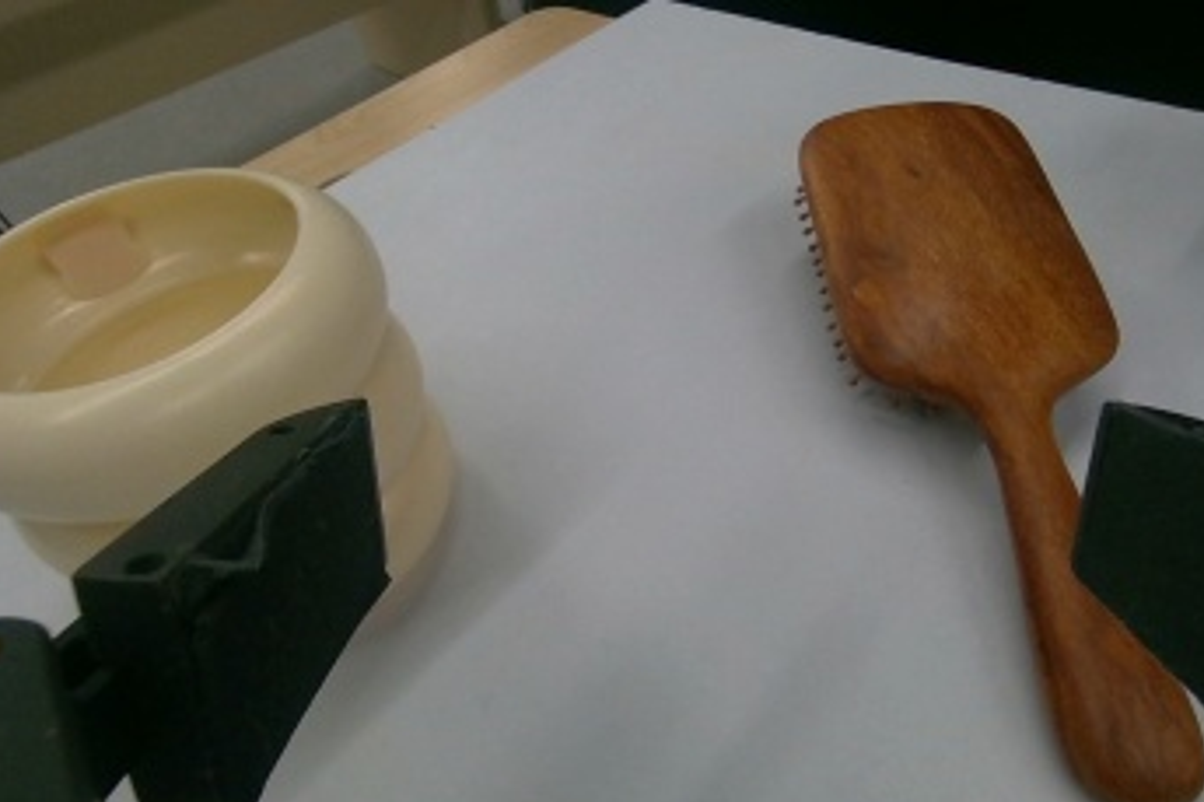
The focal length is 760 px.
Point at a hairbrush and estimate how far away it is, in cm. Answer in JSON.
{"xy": [974, 369], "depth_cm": 22.0}
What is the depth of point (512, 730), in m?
0.196
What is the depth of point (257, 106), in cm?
142.2
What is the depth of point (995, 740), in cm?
18.6
